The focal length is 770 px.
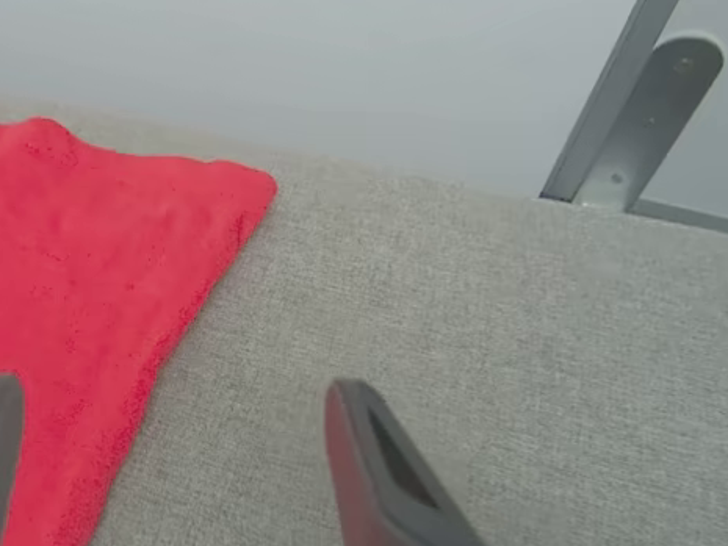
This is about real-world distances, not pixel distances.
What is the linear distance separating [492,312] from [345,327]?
0.184 feet

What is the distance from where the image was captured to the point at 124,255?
0.967 ft

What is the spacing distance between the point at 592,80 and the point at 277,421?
1.153 ft

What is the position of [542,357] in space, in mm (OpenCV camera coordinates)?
(61, 30, 303)

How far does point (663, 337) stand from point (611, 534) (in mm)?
82

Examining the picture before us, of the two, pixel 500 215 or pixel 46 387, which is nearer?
pixel 46 387

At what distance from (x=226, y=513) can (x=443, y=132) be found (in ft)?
1.270

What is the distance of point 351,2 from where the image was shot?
49.3cm

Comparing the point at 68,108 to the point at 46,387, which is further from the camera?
the point at 68,108

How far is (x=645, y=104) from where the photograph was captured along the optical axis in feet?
2.083

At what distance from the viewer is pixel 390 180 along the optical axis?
1.132 feet

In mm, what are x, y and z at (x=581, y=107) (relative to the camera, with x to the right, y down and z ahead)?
(135, -106, 545)

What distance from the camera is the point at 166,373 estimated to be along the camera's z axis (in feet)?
0.885

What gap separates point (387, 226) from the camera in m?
0.328

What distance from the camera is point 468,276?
319mm

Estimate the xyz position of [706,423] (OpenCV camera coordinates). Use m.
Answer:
(0.114, 0.051, 0.301)

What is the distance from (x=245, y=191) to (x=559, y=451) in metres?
0.150

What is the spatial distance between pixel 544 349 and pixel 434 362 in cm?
4.1

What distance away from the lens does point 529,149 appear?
0.582 m

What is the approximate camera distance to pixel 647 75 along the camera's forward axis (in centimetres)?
60.8
